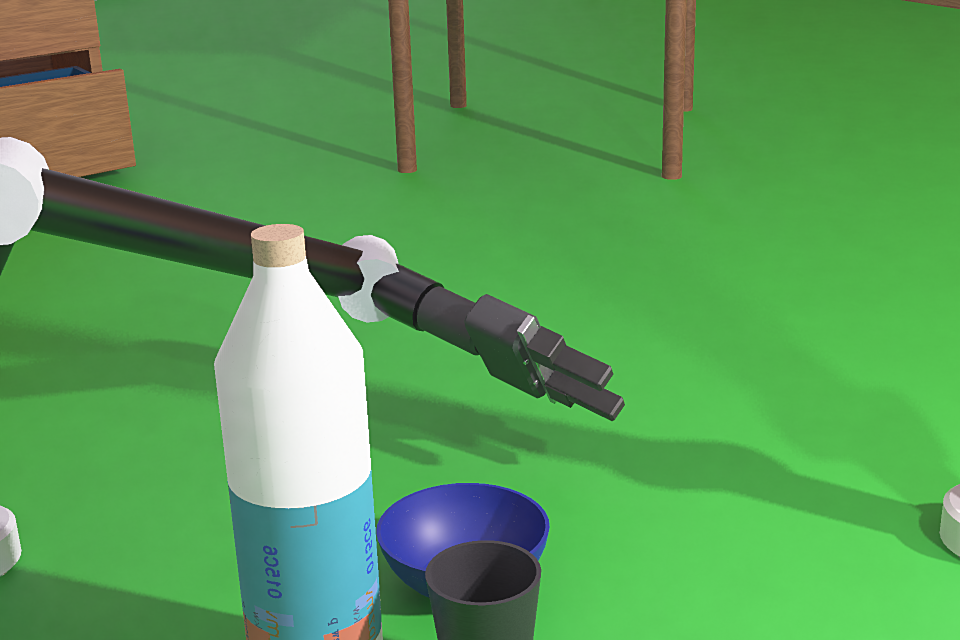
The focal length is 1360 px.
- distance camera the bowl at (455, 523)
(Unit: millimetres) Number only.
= 1037
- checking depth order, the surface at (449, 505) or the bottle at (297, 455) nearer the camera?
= bottle at (297, 455)
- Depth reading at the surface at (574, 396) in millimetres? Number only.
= 1104
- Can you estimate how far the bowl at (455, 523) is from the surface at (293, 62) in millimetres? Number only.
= 1810
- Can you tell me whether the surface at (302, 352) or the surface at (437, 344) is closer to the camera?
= surface at (302, 352)
